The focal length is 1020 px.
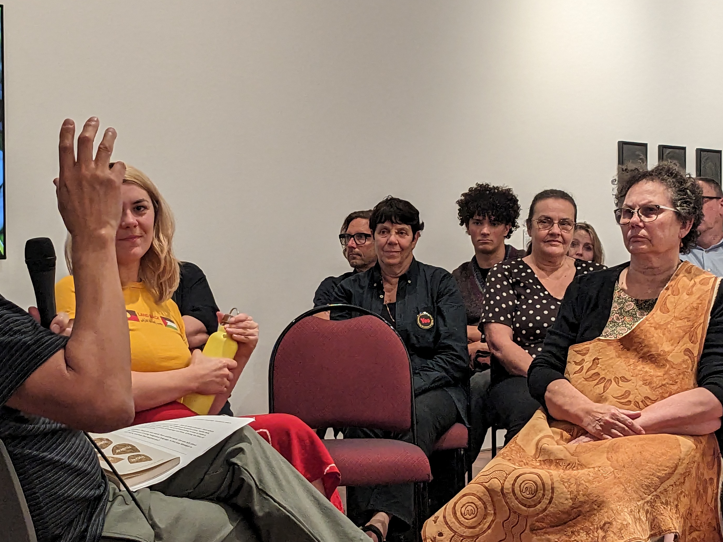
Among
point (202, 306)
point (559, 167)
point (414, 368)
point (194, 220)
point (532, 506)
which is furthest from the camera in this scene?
point (559, 167)

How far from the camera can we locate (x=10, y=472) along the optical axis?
4.30 feet

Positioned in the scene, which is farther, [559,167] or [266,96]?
[559,167]

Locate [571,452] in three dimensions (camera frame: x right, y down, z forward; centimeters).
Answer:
(56, 49, 276)

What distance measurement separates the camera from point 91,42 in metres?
4.48

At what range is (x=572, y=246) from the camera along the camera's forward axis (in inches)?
220

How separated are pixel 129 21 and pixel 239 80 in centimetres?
69

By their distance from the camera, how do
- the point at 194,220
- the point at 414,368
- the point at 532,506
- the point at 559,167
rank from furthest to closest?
1. the point at 559,167
2. the point at 194,220
3. the point at 414,368
4. the point at 532,506

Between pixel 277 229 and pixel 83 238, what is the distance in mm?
3890

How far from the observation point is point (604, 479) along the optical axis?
262cm

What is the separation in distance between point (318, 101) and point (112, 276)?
420cm

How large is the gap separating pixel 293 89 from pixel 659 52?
12.3 ft

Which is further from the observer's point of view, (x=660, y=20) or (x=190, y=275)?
(x=660, y=20)

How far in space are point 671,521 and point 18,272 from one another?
2.84 meters

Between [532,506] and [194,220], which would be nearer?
[532,506]

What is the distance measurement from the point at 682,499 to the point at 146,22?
3249 millimetres

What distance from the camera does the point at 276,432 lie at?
7.73 ft

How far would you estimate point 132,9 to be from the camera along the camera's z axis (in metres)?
4.65

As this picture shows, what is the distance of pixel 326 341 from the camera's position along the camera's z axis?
3.72m

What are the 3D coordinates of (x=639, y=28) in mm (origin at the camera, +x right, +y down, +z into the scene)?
(2077, -1816, 7768)

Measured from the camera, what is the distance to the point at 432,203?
20.2ft

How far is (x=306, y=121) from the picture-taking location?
545 cm

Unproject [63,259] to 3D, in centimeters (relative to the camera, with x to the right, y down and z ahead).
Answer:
(-131, -5, 440)
